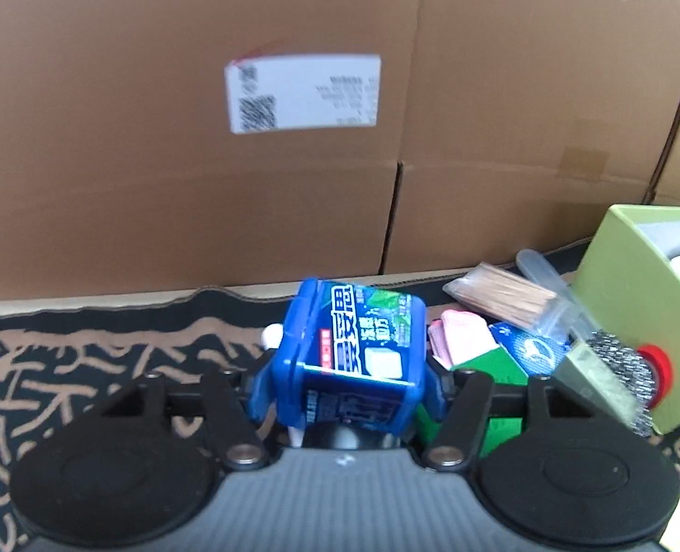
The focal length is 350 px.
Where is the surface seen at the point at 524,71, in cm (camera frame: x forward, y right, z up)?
(16.8, 11.7, 13.0)

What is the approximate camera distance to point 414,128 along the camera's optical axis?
18.8cm

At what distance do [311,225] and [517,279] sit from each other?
16.6cm

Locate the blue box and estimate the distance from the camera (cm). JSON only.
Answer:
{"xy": [350, 364], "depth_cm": 11.6}

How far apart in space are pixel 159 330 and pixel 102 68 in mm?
163

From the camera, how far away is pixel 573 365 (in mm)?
155

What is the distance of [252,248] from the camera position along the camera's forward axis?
22.3cm

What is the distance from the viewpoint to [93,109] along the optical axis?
134mm

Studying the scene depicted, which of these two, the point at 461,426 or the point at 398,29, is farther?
the point at 398,29

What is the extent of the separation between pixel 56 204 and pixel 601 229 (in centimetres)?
38.1

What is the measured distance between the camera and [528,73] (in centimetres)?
16.9

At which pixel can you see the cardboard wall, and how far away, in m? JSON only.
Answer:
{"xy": [297, 193], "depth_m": 0.202}

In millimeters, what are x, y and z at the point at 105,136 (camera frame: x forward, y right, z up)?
(147, -131, 77)

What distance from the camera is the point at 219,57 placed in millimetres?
138

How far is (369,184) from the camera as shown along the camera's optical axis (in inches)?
8.21

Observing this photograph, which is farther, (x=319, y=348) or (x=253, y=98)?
(x=253, y=98)

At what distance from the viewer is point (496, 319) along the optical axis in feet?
0.722

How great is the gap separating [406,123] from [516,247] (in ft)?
0.538

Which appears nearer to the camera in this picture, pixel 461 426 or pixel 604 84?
pixel 461 426
